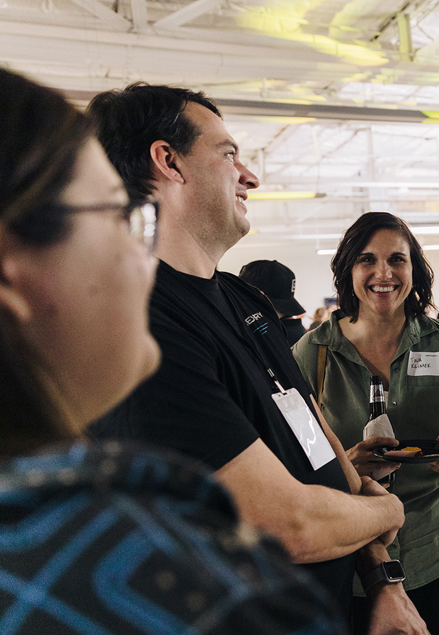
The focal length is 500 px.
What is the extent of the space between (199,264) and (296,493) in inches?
21.4

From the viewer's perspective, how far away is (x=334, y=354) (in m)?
1.86

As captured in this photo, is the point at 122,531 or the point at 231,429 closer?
the point at 122,531

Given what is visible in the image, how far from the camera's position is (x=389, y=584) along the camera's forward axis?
111cm

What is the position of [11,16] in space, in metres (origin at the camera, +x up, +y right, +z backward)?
(2.53, -1.74, -4.19)

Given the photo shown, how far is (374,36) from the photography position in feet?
19.9

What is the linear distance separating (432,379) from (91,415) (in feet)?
4.99

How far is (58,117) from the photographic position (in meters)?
0.44

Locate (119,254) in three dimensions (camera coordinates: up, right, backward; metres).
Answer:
(0.06, -0.09, -0.47)

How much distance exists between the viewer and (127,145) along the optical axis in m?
1.22

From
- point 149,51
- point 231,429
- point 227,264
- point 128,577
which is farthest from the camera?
point 227,264

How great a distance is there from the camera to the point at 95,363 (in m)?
0.44

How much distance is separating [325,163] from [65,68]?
6870 millimetres

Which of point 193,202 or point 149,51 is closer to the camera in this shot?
point 193,202

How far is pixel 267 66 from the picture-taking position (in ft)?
16.2

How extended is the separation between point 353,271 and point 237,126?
7646mm

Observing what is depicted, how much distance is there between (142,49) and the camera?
15.1 ft

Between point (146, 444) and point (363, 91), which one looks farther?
point (363, 91)

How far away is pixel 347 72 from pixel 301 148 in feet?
18.0

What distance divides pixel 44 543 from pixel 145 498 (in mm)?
61

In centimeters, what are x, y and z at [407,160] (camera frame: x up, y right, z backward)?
(336, 404, -1052)

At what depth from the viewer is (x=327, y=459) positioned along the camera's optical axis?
42.6 inches

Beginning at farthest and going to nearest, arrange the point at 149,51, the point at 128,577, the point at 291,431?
the point at 149,51 > the point at 291,431 > the point at 128,577
